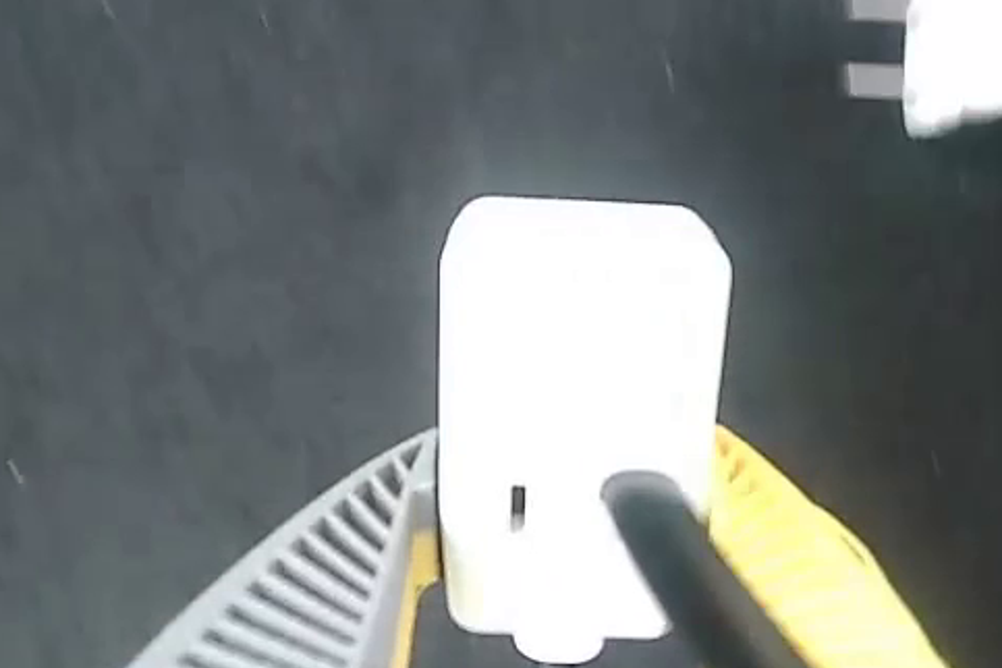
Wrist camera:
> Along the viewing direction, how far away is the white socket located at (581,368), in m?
About 0.104 metres.
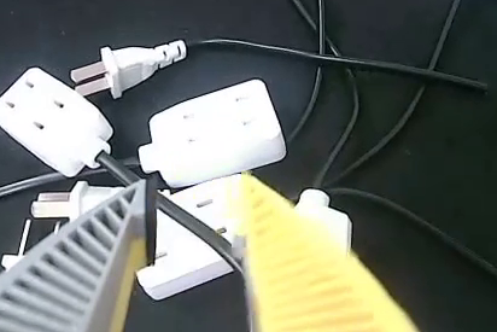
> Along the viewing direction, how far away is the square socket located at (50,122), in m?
About 0.216 metres.
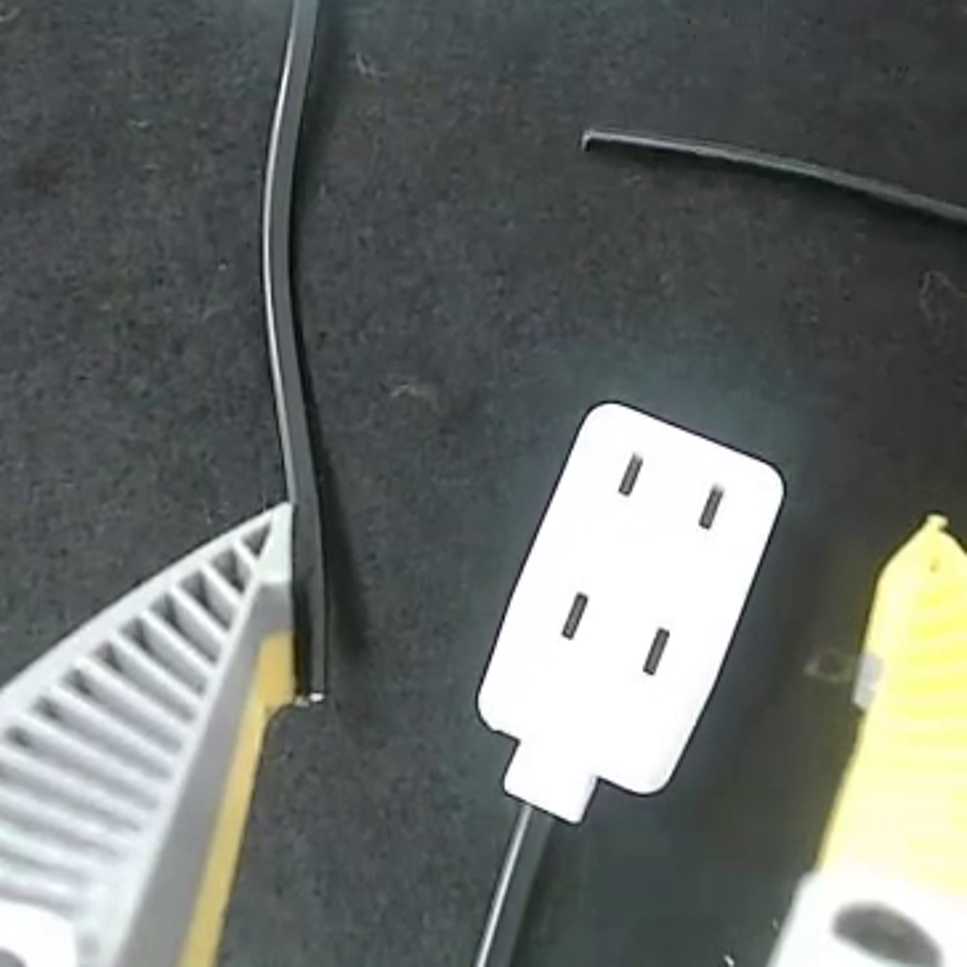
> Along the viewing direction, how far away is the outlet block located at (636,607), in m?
About 0.163 metres.
